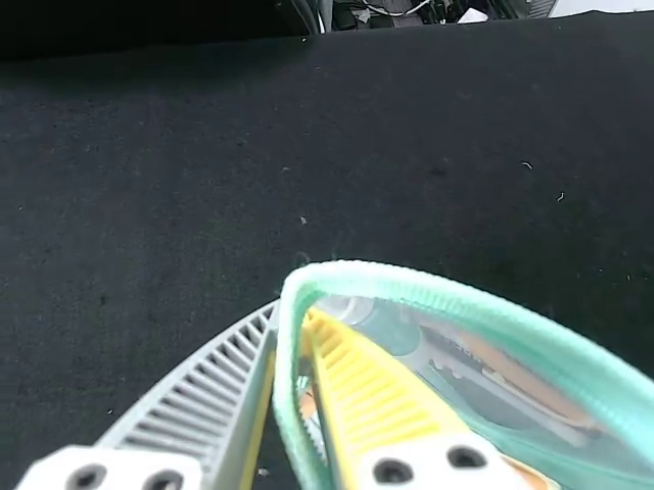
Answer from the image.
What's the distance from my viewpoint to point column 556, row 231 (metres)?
~0.273 m
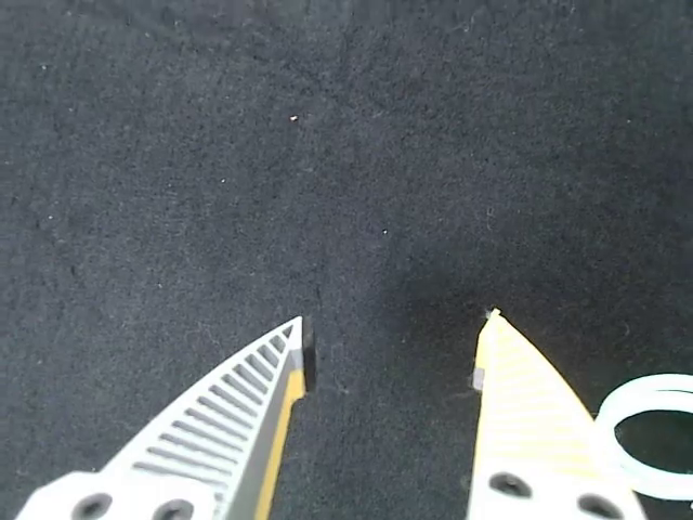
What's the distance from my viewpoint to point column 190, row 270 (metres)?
~0.179 m
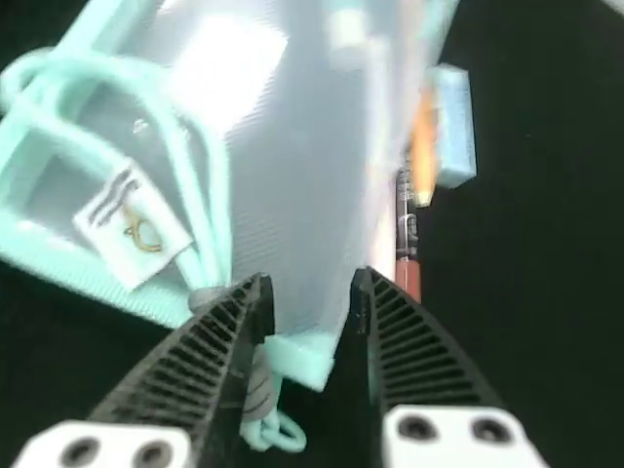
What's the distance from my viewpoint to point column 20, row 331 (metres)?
~0.132 m
